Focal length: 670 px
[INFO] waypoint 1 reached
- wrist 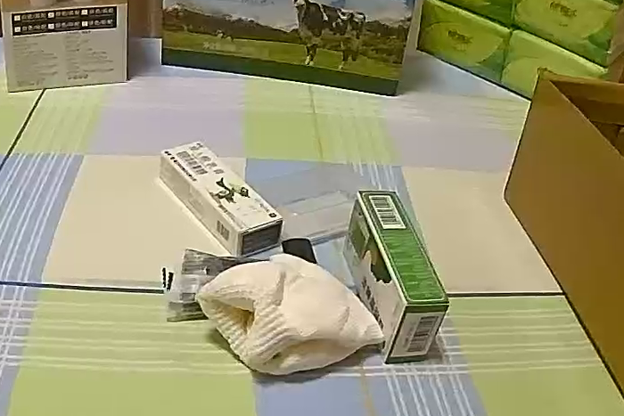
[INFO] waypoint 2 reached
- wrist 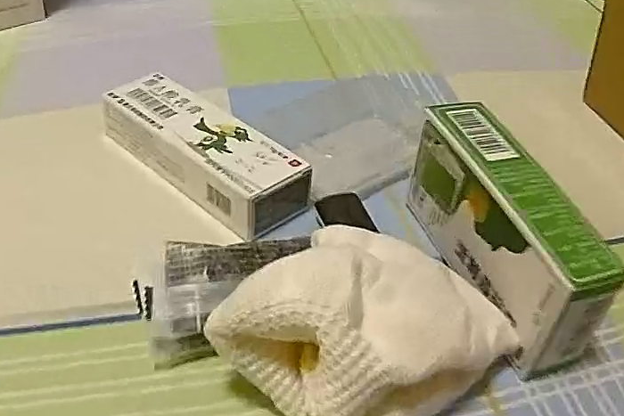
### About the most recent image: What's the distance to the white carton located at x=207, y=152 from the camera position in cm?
31.1cm

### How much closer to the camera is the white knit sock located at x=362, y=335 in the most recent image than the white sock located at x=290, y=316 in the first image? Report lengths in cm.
18.5cm

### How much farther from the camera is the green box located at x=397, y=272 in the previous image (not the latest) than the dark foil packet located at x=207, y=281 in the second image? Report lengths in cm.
15.0cm

